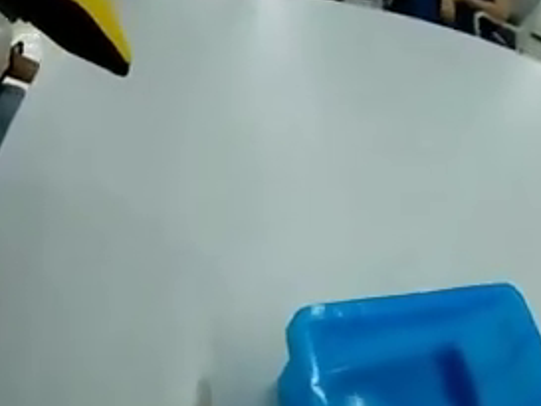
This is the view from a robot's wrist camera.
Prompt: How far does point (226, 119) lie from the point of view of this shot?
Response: About 31.3 cm

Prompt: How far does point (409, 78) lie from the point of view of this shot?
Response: About 44.5 cm

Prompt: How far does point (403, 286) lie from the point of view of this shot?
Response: About 23.2 cm

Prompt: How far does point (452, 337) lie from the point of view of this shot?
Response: About 19.0 cm

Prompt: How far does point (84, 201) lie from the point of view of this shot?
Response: About 23.0 cm

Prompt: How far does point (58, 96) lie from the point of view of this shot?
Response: About 30.5 cm

